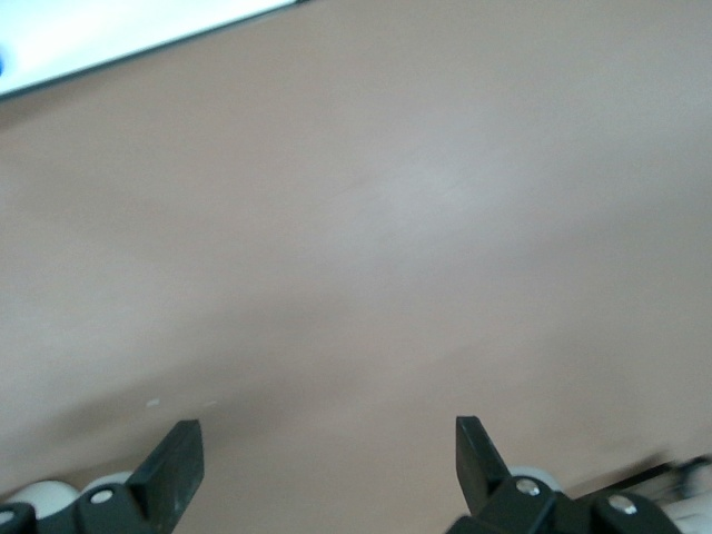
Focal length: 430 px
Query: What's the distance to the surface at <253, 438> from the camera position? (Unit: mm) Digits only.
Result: 494
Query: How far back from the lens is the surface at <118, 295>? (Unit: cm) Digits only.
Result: 48
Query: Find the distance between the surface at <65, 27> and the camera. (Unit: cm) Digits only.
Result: 47
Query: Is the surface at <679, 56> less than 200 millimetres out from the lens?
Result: nope
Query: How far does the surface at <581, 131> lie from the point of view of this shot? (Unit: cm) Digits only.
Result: 51
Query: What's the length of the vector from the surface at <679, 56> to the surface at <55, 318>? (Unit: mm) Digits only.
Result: 789
